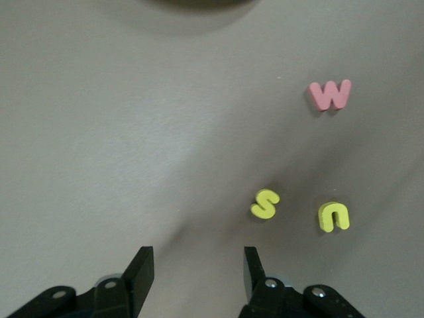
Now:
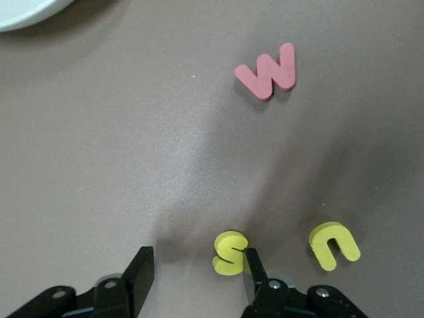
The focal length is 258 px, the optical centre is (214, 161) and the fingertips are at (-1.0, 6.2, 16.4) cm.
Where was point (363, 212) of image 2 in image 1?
[358, 198]
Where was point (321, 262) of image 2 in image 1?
[324, 225]
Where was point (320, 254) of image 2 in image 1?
[325, 220]
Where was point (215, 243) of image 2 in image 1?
[256, 194]
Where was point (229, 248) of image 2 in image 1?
[264, 199]
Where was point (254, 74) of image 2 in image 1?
[321, 91]
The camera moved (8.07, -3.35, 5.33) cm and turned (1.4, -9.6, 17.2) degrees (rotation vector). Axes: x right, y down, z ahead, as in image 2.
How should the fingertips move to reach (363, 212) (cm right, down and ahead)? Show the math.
Same point in image 1: (358, 198)
Lens distortion: small
Without the rotation = (358, 198) rotated by (-1.4, 9.6, -17.2) degrees = (427, 152)
Shift in x = 427 − 363 = 64 px
Pixels from centre = 427 − 214 = 213 px
Depth = (focal length × move right − pixels from centre × move ahead) ÷ shift = (258 × 8.07 − 213 × 5.33) ÷ 64 = (2082.06 − 1135.29) ÷ 64 = 946.77 ÷ 64 = 14.8 cm
Right of the camera = (x − centre x) × depth ÷ focal length = (363 − 214) × 14.8 ÷ 258 = 8.5 cm
Down from the camera = (y − centre y) × depth ÷ focal length = (212 − 161) × 14.8 ÷ 258 = 2.9 cm
Offset = (right, down, depth) − fingertips = (8.5, 2.9, 14.8) − (-1.0, 6.2, 16.4) = (9.5, -3.3, -1.6) cm
Between the fingers? no
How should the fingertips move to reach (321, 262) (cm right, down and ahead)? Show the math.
Same point in image 1: (324, 225)
Lens distortion: small
Without the rotation = (324, 225) rotated by (-1.4, 9.6, -17.2) degrees = (397, 192)
Shift in x = 397 − 321 = 76 px
Pixels from centre = 397 − 214 = 183 px
Depth = (focal length × move right − pixels from centre × move ahead) ÷ shift = (258 × 8.07 − 183 × 5.33) ÷ 76 = (2082.06 − 975.39) ÷ 76 = 1106.67 ÷ 76 = 14.6 cm
Right of the camera = (x − centre x) × depth ÷ focal length = (321 − 214) × 14.6 ÷ 258 = 6.1 cm
Down from the camera = (y − centre y) × depth ÷ focal length = (262 − 161) × 14.6 ÷ 258 = 5.7 cm
Offset = (right, down, depth) − fingertips = (6.1, 5.7, 14.6) − (-1.0, 6.2, 16.4) = (7.1, -0.5, -1.8) cm
Between the fingers? no
